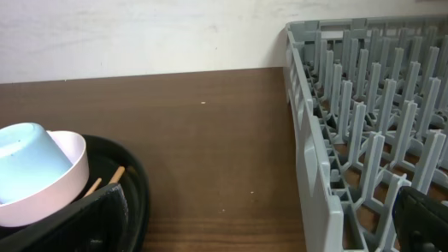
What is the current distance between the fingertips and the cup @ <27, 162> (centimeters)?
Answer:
30.4
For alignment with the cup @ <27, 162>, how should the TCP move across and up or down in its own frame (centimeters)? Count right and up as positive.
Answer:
[-23.7, -10.9]
